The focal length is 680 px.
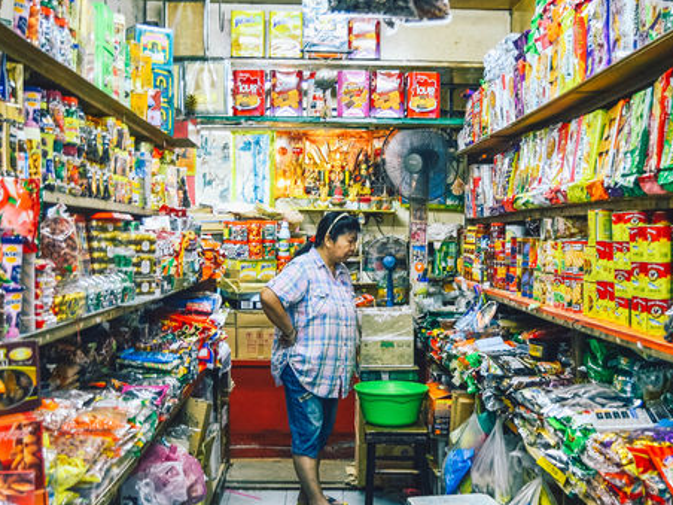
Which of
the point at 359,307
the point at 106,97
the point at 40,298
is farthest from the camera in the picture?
the point at 359,307

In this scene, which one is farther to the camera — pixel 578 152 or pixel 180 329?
pixel 180 329

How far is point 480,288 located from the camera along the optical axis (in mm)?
4558

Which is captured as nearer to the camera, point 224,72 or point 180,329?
point 180,329

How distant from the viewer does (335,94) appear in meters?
6.15

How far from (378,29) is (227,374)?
3.23 metres

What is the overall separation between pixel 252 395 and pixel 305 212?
176 cm

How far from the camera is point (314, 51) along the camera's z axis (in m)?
5.73

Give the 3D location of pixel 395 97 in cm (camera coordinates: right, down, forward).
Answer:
(51, -134, 582)

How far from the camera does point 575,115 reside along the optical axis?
3.39m

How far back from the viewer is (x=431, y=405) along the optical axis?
4.53 metres

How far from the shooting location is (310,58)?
5814 mm

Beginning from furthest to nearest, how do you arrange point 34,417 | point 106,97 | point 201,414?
point 201,414 > point 106,97 > point 34,417

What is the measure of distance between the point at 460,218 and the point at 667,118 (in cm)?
438

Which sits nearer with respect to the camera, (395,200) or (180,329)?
(180,329)

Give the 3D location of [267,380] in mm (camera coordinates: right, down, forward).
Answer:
(-606, 1125, 5991)

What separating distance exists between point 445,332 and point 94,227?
2604 mm

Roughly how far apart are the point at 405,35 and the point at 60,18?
4.29 metres

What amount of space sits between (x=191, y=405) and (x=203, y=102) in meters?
2.91

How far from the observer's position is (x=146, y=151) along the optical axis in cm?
372

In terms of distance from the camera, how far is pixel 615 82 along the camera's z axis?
275 cm

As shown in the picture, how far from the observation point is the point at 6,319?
72.7 inches

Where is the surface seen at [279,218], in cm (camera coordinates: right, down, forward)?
(-51, -31, 608)
